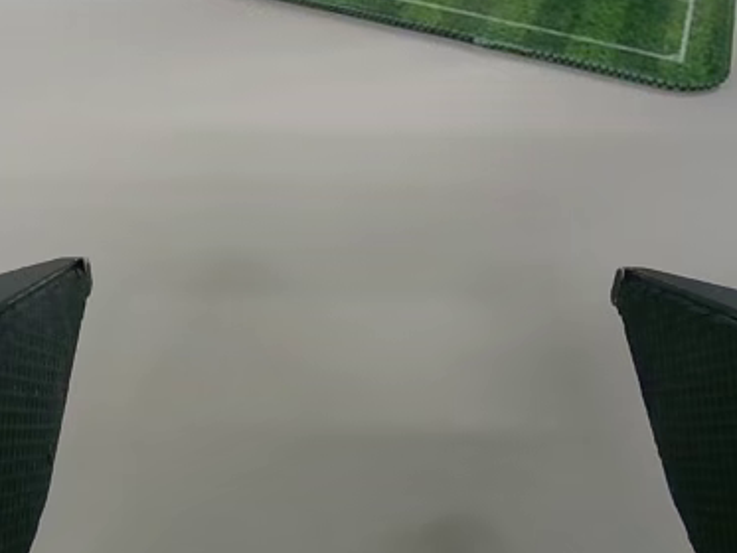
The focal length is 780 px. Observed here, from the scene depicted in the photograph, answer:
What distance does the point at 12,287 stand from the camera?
0.081 metres

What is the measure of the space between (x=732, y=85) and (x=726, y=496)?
0.171 m

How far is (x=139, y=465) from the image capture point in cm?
10.7

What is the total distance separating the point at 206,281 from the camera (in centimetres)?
14.1

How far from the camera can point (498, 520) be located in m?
0.113

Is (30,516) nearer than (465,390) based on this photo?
Yes

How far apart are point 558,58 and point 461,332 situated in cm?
11.7

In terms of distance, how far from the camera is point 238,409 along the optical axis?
12.0 cm

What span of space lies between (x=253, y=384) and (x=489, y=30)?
0.149 metres

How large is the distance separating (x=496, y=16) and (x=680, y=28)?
56 mm

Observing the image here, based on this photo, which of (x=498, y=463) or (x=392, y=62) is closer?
(x=498, y=463)

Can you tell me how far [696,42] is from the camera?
235 mm

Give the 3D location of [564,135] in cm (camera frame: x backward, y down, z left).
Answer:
(-19.6, -3.5, -4.8)

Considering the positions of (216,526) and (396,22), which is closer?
(216,526)

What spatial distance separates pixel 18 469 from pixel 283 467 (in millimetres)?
47

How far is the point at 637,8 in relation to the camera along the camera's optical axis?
0.250m

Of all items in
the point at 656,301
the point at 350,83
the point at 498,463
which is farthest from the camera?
the point at 350,83

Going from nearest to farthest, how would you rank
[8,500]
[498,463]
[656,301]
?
1. [8,500]
2. [656,301]
3. [498,463]

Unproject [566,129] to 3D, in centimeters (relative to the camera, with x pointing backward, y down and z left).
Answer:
(-19.8, -3.7, -4.9)

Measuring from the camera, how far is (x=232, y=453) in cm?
11.4

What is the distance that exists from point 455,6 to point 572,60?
0.139ft

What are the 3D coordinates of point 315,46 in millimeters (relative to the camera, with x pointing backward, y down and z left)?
(-218, -65, 15)

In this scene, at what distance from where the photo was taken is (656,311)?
0.097m
